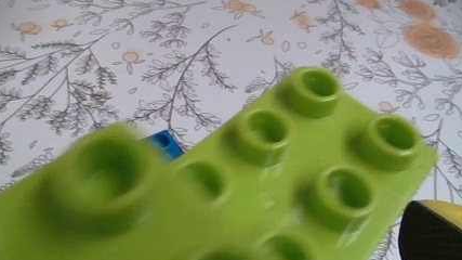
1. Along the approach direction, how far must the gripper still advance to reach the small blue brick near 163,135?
83 millimetres
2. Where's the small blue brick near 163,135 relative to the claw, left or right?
Left
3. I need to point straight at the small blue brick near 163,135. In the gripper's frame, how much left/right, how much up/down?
14 millimetres to the left and 35 millimetres down
